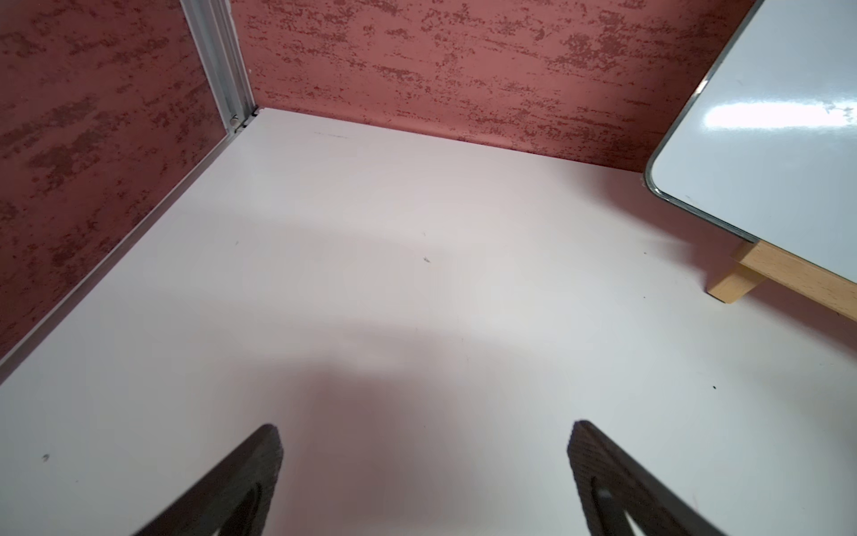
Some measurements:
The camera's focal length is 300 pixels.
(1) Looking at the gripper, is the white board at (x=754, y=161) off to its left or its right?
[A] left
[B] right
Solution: [B] right
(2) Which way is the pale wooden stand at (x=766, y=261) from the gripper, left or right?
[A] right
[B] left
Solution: [A] right
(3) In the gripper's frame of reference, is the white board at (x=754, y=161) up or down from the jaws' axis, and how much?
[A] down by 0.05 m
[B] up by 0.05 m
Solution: [B] up by 0.05 m
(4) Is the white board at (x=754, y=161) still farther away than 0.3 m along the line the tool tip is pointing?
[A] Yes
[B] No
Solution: [B] No
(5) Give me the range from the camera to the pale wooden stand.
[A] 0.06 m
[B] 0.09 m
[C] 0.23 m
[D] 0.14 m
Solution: [C] 0.23 m
